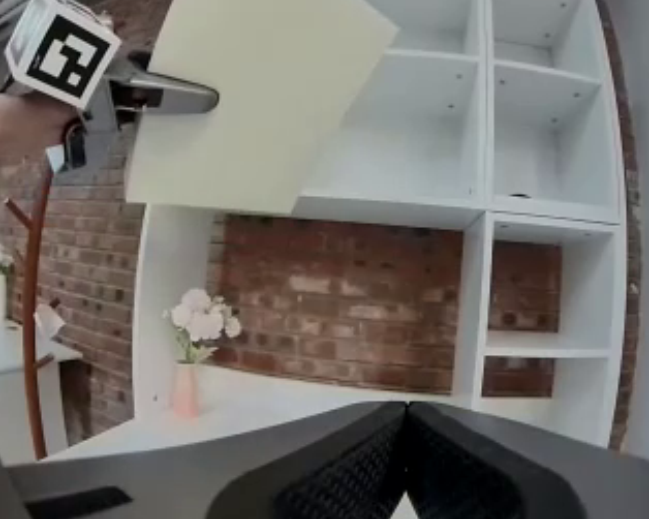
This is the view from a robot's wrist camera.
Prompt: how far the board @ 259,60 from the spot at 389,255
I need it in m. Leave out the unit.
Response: 0.626

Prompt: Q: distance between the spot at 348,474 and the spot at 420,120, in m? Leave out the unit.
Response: 0.858

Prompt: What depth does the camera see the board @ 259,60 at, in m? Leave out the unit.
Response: 0.303

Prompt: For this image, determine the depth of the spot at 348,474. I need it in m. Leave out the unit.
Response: 0.068

